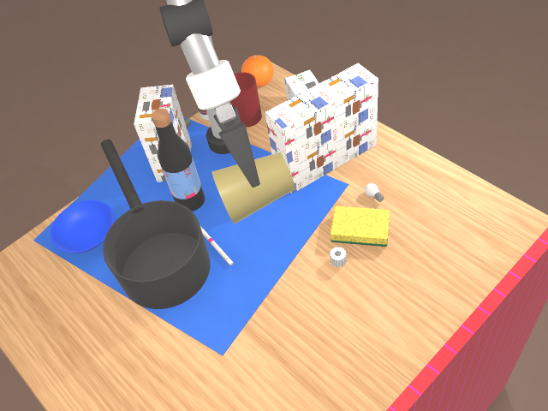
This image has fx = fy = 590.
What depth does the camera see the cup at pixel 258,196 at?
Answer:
0.90 metres
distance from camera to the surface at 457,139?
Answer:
2.18 metres
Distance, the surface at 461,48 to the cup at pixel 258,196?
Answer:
1.91 metres
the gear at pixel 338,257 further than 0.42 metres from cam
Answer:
yep
